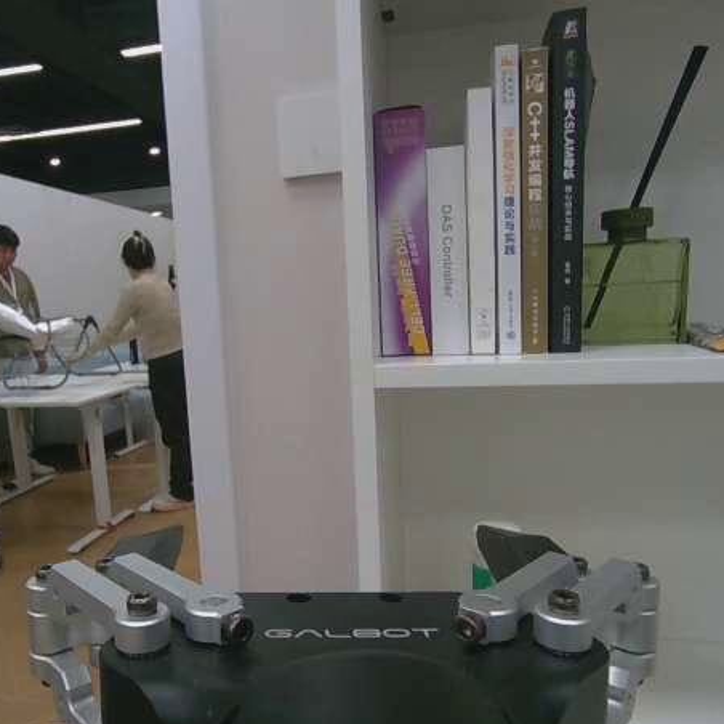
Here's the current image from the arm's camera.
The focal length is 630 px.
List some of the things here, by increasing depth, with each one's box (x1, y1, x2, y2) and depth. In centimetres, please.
- black book: [543, 8, 594, 352], 47.6 cm
- brown book: [521, 46, 549, 354], 48.2 cm
- white book: [493, 43, 522, 356], 48.4 cm
- white book: [466, 88, 497, 354], 49.4 cm
- white book: [426, 146, 469, 356], 51.2 cm
- purple box: [373, 106, 431, 356], 51.8 cm
- green glass bottle: [583, 208, 690, 344], 54.5 cm
- white box: [276, 90, 341, 179], 71.2 cm

